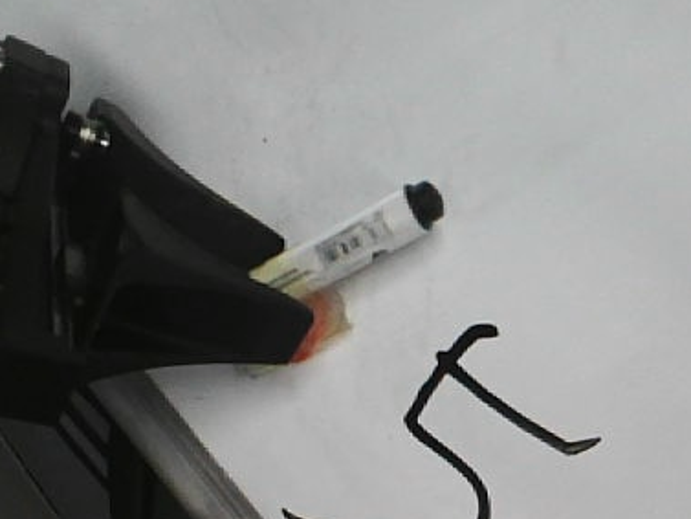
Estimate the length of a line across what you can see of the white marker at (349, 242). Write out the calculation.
True span ~ 1.4 cm
Endpoints: (341, 225), (362, 266)
Span in pixels = sqrt((362 - 341)**2 + (266 - 225)**2) = 46 px
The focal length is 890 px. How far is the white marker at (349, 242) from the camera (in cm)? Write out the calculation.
Distance from the camera = focal length * true span / span in pixels = 890 * 1.4 / 46 = 27.1 cm
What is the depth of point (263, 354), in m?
0.286
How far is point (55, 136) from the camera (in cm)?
23.8
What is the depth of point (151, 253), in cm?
23.7
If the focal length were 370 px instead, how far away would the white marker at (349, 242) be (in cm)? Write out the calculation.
Distance from the camera = focal length * true span / span in pixels = 370 * 1.4 / 46 = 11.3 cm
